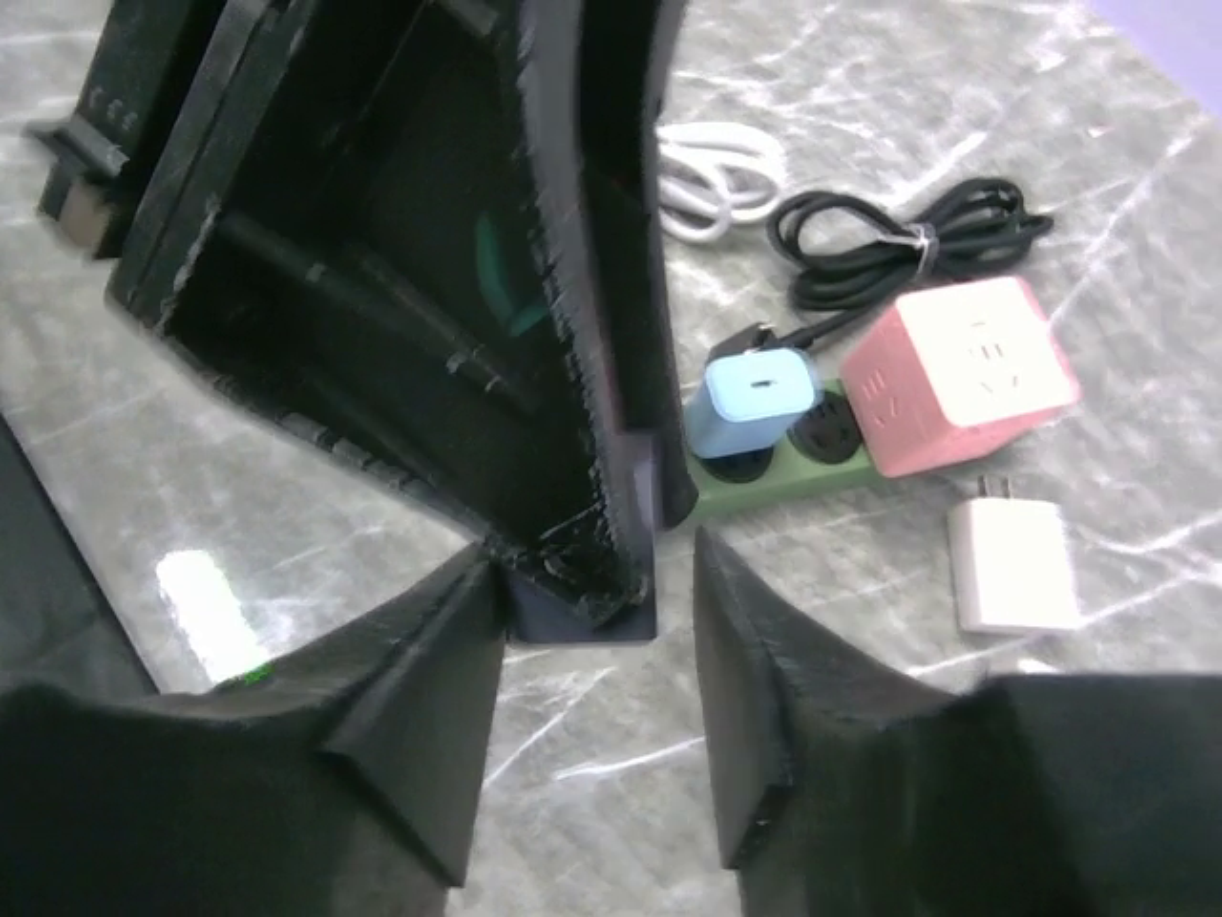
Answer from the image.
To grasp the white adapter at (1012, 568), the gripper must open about 5 centimeters.
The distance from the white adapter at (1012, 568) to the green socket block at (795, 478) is 11 centimeters.
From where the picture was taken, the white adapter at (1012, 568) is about 34 centimeters away.
